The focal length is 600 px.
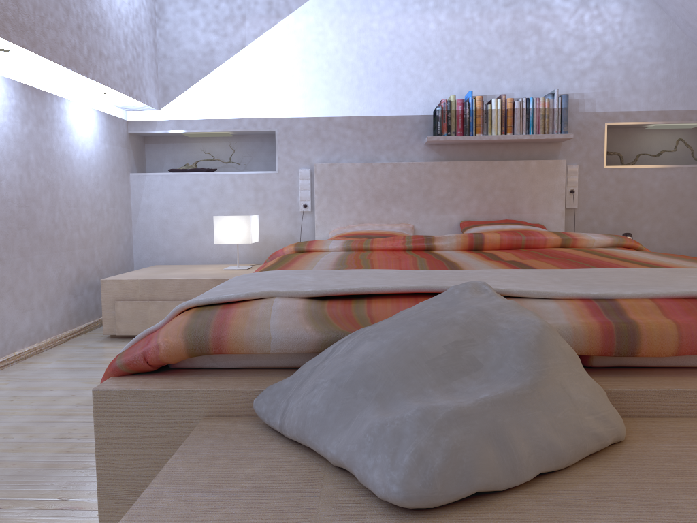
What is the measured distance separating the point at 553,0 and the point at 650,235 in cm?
169

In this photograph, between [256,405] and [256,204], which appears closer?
[256,405]

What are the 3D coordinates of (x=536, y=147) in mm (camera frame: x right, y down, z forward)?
(1252, -761, 4031)

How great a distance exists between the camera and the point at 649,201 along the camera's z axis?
13.2 ft

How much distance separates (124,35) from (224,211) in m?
1.25

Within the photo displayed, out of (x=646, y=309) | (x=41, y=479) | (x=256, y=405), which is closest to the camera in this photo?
(x=256, y=405)

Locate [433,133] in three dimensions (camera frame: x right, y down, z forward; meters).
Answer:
(0.56, -0.85, 3.99)

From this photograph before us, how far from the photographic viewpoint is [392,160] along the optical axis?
407cm

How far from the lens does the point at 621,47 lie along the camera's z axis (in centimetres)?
395

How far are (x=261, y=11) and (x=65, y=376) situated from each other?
8.81 feet

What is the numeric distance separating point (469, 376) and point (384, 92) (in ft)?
11.0

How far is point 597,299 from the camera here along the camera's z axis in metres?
1.31

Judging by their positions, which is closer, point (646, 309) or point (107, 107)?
point (646, 309)

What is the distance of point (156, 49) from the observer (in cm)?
406

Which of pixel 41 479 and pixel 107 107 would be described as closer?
pixel 41 479

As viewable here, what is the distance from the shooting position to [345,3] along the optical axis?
4.00 metres

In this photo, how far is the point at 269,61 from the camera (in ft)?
13.3

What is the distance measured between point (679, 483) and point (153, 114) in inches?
156

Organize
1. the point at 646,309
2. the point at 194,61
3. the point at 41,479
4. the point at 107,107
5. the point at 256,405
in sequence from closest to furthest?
the point at 256,405, the point at 646,309, the point at 41,479, the point at 107,107, the point at 194,61

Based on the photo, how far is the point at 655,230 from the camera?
4.04 m

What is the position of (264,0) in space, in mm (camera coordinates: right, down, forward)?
(-559, -1736, 4015)

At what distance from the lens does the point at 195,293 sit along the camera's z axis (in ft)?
10.7

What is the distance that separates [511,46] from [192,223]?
245 cm
